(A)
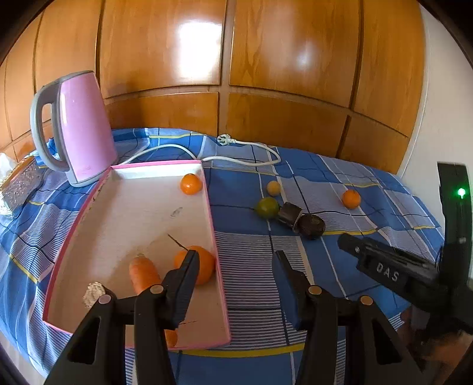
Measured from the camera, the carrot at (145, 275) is 14.3 cm away.
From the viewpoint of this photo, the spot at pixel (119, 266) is 17.1 cm away.
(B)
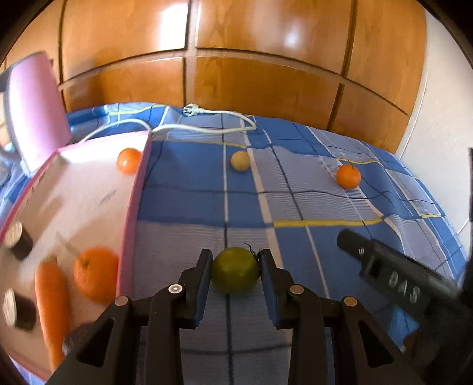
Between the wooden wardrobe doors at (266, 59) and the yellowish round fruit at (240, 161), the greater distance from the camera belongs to the wooden wardrobe doors.
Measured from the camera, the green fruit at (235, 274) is 10.2 cm away.
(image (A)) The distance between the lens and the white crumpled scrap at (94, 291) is 11.8 cm.
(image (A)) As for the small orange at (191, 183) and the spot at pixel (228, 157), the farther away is the spot at pixel (228, 157).
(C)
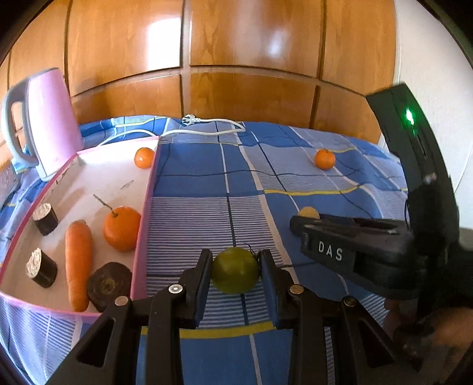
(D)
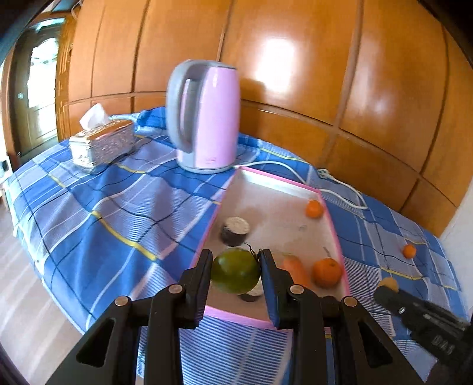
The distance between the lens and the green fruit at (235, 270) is 10.1 cm.
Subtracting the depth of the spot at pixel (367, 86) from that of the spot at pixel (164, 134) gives 23.3 cm.
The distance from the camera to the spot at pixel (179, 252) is 22.0 cm.
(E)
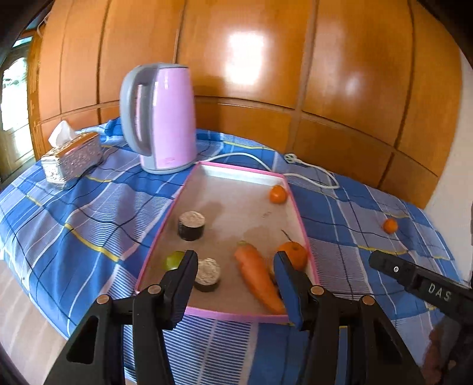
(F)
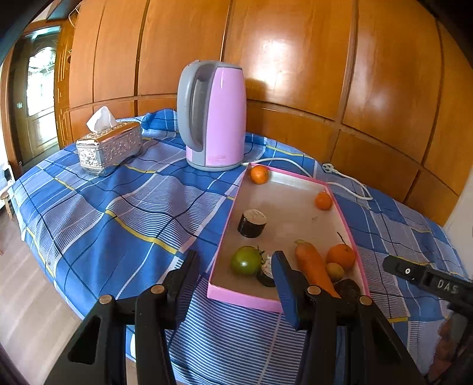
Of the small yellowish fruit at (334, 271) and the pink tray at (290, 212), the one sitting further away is the pink tray.
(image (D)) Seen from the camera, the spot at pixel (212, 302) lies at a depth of 17.1 cm.
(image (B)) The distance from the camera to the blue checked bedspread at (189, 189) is 19.3 cm.
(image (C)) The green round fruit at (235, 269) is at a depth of 10.3 cm.
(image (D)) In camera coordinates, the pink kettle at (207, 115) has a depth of 31.9 cm.
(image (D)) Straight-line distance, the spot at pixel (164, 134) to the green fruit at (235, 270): 59.2 cm.
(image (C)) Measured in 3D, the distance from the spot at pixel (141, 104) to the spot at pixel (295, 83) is 44.1 cm.
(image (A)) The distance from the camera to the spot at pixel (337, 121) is 44.8 cm.
